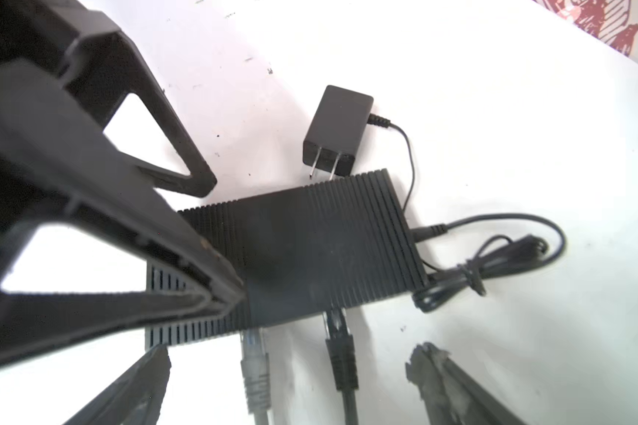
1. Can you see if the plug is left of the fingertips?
No.
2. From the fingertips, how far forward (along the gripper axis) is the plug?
0.100 m.
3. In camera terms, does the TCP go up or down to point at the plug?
Up.
